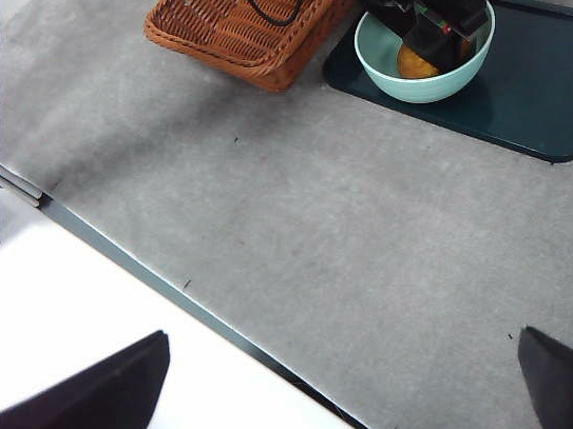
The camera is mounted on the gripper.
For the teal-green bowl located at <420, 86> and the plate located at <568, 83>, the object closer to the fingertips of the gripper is the teal-green bowl.
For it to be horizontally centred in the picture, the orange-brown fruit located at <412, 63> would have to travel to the left.
